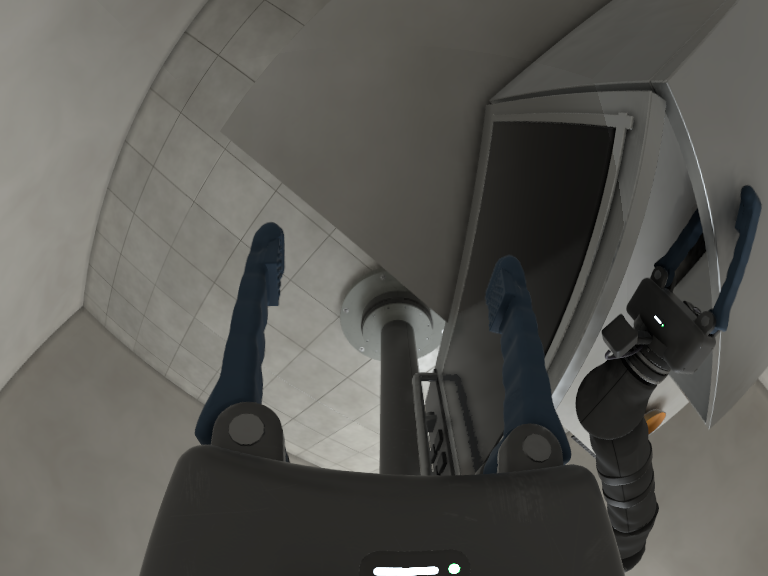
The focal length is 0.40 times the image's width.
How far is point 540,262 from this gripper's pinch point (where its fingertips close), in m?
0.17

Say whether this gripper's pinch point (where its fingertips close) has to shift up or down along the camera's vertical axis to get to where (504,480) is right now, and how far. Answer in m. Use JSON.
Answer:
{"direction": "down", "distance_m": 0.056}

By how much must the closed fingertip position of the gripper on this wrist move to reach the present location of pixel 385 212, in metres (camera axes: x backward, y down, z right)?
(-0.331, -0.111, -0.001)

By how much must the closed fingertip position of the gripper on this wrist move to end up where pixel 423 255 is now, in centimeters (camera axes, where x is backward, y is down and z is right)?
(-37.0, -4.3, 6.7)

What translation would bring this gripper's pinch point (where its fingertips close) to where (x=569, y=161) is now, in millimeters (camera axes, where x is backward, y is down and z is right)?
(-35, -90, 151)

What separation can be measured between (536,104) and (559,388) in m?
0.28

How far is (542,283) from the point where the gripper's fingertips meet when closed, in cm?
16.5

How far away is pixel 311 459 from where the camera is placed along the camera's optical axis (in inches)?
86.82

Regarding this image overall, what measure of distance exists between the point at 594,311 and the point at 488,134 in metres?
0.34

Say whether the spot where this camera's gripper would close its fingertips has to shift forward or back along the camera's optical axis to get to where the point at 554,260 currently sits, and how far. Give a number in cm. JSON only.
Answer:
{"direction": "forward", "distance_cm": 6.4}

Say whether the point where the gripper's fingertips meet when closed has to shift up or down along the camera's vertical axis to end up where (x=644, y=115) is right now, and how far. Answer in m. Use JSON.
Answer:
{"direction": "up", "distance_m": 0.092}

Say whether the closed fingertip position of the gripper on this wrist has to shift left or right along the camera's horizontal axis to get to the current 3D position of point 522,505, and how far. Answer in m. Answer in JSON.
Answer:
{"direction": "right", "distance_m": 0.024}

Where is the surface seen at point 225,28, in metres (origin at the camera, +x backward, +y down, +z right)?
(-0.830, -1.063, -0.650)

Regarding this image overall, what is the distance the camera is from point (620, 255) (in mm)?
165

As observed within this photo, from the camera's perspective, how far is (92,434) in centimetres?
109.6

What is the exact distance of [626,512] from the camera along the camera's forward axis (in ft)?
0.76

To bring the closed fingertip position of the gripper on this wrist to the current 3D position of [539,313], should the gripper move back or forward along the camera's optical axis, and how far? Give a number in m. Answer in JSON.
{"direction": "forward", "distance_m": 0.085}

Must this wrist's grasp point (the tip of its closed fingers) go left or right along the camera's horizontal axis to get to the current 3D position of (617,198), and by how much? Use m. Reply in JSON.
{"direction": "right", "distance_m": 0.153}

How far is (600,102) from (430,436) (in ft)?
2.19

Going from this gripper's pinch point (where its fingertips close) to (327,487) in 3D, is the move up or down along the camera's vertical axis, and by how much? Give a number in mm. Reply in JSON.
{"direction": "down", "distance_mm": 52}
